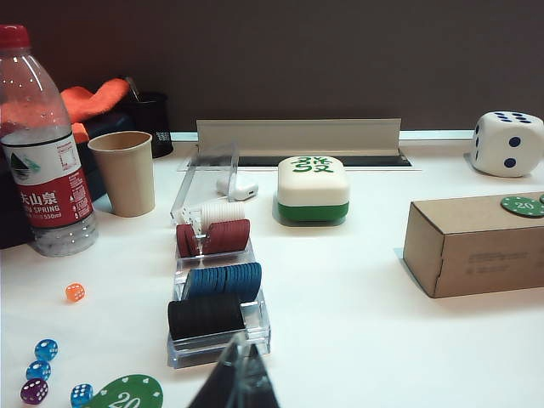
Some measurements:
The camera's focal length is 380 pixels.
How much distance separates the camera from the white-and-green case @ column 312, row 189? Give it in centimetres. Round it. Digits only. 44
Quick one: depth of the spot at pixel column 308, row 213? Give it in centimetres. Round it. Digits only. 46
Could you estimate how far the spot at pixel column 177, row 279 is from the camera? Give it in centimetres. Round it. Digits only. 37
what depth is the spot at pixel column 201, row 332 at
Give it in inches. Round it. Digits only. 11
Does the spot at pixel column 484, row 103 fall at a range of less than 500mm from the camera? No.
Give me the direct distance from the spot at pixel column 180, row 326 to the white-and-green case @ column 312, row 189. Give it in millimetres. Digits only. 224
